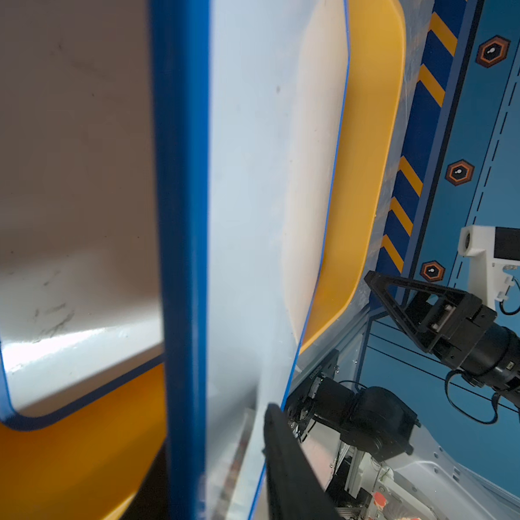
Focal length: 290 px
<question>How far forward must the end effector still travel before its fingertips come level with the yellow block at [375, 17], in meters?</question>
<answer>~0.216 m</answer>
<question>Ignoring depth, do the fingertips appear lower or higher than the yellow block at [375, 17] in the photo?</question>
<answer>lower</answer>
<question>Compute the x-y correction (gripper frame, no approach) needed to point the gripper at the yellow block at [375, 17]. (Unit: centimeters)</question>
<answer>right 11.1 cm, up 14.0 cm</answer>
